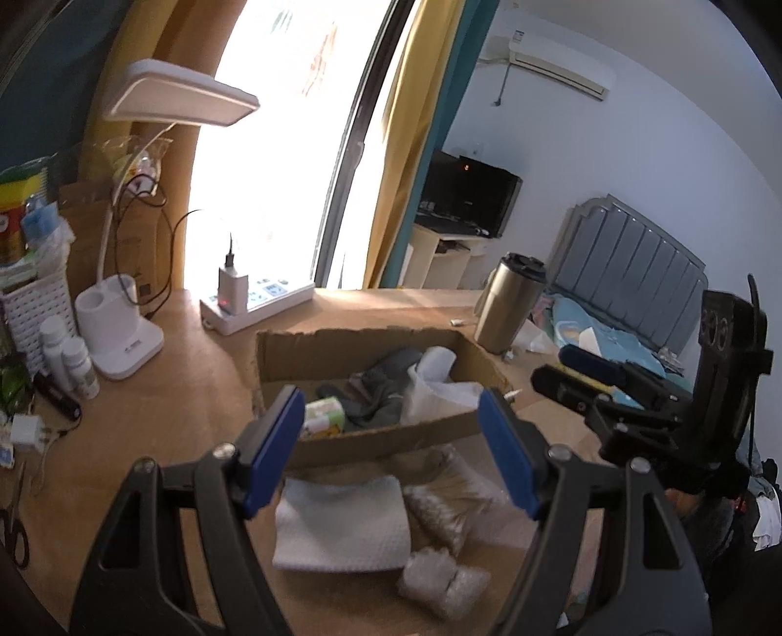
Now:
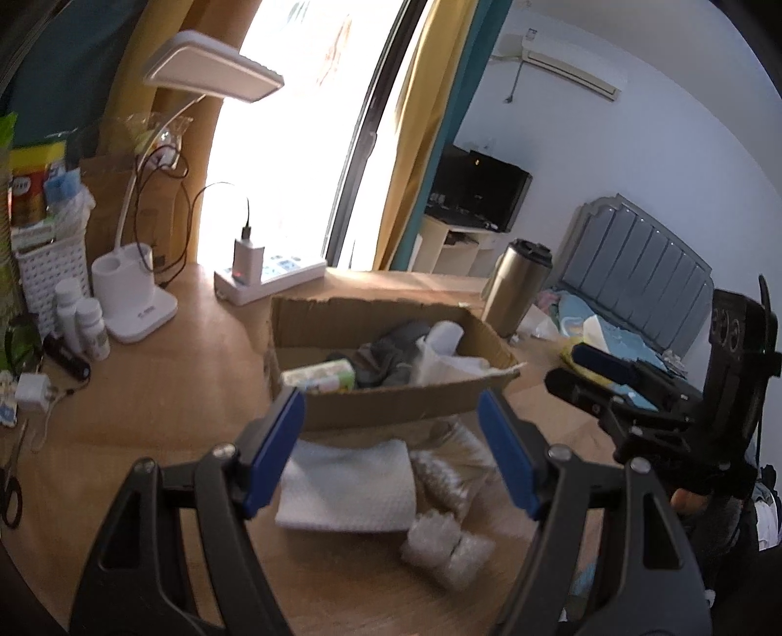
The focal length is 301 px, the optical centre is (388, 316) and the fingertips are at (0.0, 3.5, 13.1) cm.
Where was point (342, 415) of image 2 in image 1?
[334, 453]
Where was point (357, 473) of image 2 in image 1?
[351, 513]
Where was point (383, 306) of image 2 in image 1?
[373, 335]
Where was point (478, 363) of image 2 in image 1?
[472, 388]
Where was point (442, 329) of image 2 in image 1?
[433, 355]
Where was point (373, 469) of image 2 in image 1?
[367, 508]
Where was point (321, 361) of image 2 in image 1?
[310, 399]
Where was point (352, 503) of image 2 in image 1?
[347, 544]
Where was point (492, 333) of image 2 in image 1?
[486, 357]
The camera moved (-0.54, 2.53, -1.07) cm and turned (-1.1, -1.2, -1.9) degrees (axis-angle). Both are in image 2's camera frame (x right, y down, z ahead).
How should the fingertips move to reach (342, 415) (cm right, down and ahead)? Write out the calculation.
In image 1: (334, 453)
Lens distortion: too large to triangulate
Depth by eye: about 24.1 cm
Right of the camera: about -3.8 cm
Down from the camera: about 8.3 cm
From the fingertips = (right, down, depth) - fingertips = (-3.8, 8.3, 24.1) - (0.0, 3.5, 13.1) = (-3.8, 4.8, 11.0) cm
If I closed now, would that point be between the fingertips? no
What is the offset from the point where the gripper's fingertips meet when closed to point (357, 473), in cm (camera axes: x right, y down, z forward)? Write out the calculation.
In image 1: (351, 513)
Lens distortion: too large to triangulate
Depth by eye: about 20.0 cm
Right of the camera: about -2.3 cm
Down from the camera: about 11.7 cm
From the fingertips = (right, down, depth) - fingertips = (-2.3, 11.7, 20.0) - (0.0, 3.5, 13.1) = (-2.3, 8.2, 6.9) cm
If I closed now, would that point be between the fingertips? no
